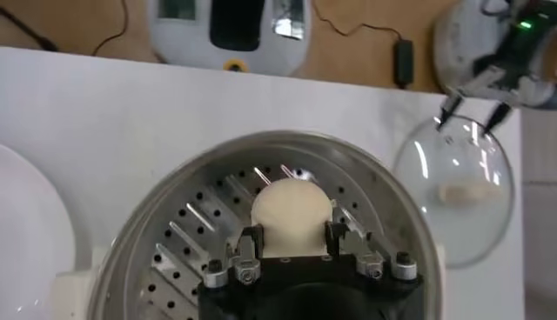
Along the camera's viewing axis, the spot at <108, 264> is 20.5cm out.
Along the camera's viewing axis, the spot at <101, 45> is 102.0cm out.
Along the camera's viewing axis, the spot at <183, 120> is 41.6cm out.
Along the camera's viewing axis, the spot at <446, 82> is 143.3cm out.
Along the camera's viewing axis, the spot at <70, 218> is 37.9cm out.
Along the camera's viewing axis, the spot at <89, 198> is 38.5cm out.
